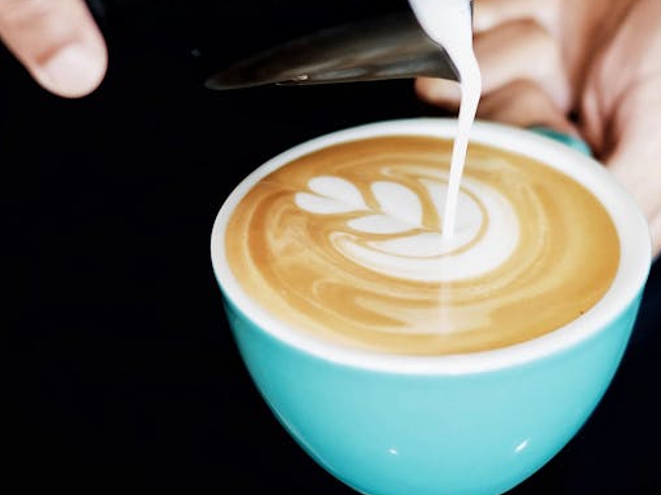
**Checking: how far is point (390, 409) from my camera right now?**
Somewhere near 36.0 centimetres.

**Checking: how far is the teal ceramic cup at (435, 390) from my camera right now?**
Somewhere near 35.3 centimetres.

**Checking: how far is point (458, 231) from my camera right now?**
Somewhere near 42.0 centimetres.

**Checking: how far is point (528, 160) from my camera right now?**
Somewhere near 44.6 centimetres.

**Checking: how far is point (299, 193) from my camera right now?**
Somewhere near 43.5 centimetres.

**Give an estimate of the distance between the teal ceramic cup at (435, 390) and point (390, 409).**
Close to 1.3 centimetres.

